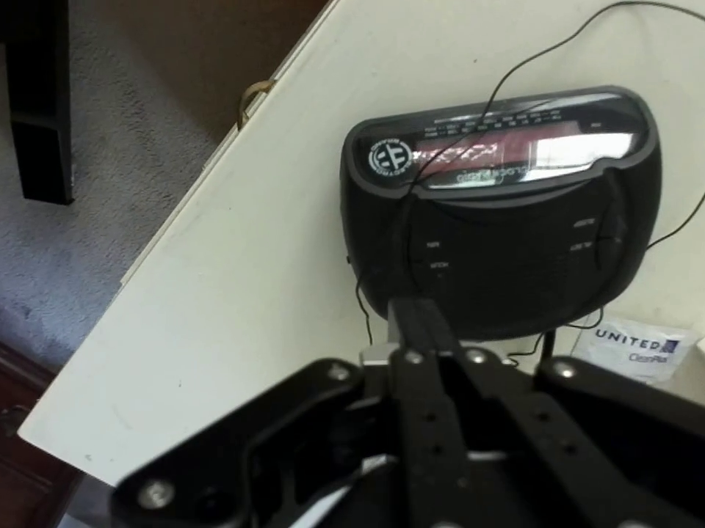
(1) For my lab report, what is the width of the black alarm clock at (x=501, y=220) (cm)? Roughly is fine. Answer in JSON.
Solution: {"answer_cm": 14}
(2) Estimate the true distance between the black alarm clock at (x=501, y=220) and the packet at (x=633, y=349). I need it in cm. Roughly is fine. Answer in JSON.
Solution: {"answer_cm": 15}
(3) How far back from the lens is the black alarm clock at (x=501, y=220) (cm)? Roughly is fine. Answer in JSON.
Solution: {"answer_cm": 22}
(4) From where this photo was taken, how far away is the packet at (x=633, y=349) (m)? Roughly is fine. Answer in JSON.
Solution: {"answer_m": 0.31}
